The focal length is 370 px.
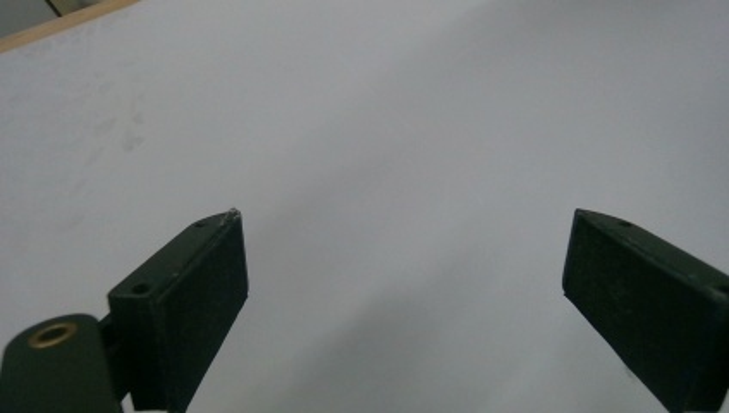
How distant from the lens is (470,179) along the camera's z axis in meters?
0.178

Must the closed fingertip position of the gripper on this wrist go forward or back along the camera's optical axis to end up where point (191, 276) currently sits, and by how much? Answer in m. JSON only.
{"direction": "back", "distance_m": 0.043}

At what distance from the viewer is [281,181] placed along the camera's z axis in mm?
190

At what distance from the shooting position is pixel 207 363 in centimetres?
7.7

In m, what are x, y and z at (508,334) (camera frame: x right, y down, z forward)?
(0.052, 0.047, 0.136)

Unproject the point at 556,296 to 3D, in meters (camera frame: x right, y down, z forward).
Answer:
(0.073, 0.034, 0.142)

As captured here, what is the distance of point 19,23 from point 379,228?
137.3 cm

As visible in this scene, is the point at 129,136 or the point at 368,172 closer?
the point at 368,172

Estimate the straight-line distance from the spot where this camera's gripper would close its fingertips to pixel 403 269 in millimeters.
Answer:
46

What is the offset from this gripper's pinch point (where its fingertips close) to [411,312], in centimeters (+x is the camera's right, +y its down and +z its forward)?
(0.9, 3.3, 3.1)

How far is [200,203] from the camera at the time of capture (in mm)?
187

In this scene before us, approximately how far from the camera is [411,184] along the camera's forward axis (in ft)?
0.590

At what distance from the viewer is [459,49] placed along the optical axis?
0.237 meters

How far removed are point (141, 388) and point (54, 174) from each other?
0.678 ft

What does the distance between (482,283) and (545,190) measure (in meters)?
0.056

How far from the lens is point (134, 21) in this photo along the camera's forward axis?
12.02 inches

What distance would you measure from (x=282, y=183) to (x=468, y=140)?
97 mm

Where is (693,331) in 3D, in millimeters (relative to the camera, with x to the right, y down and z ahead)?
(56, 21, 63)

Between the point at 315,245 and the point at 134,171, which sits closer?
the point at 315,245

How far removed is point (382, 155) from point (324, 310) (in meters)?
0.084

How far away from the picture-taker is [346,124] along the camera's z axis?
0.209m

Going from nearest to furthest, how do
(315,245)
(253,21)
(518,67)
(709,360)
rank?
(709,360)
(315,245)
(518,67)
(253,21)

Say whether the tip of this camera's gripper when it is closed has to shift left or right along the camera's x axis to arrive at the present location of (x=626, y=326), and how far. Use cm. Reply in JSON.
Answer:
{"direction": "right", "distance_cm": 4.6}

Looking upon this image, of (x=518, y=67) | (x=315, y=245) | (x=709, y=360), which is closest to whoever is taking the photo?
(x=709, y=360)

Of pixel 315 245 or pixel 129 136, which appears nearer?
pixel 315 245

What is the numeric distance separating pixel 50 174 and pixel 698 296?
0.280 metres

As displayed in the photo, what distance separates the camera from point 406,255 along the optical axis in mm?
159
